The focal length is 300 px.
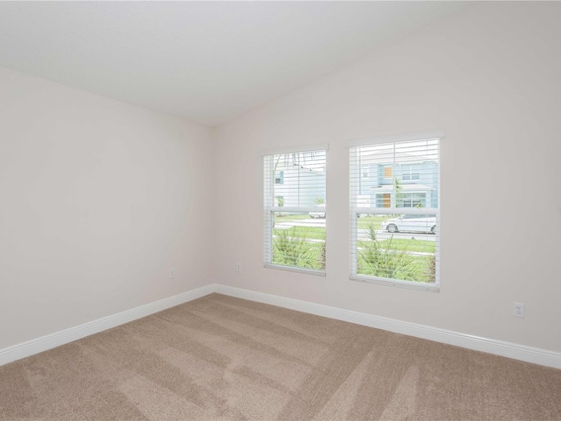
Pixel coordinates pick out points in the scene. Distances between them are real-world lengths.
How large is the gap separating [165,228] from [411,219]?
2.86m

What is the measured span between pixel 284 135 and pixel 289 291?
1937 mm

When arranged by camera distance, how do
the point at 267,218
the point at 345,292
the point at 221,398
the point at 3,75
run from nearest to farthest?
1. the point at 221,398
2. the point at 3,75
3. the point at 345,292
4. the point at 267,218

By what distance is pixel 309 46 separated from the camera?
2857 millimetres

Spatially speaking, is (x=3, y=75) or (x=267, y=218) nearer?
(x=3, y=75)

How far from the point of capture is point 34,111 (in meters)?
2.60

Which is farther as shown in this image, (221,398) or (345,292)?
(345,292)

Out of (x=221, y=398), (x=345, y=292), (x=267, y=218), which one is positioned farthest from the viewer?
(x=267, y=218)

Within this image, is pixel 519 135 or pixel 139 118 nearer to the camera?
pixel 519 135

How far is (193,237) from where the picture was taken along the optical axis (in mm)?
4152

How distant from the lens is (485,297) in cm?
267

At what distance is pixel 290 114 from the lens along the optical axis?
372cm

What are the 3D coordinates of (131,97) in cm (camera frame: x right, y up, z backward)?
(-159, 121, -321)

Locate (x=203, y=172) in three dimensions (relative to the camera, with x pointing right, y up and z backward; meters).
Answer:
(-1.09, 0.54, -4.29)

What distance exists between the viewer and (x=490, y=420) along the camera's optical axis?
183 cm

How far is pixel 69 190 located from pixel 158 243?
1.15m

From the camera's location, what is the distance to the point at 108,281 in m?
3.18

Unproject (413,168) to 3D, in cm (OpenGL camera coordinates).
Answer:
(132, 42, -303)

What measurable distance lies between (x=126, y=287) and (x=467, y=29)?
423cm

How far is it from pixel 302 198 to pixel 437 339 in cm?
203

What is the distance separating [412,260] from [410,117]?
1423 mm

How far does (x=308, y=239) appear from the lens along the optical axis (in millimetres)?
3760

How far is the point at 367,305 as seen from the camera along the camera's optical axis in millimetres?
3236
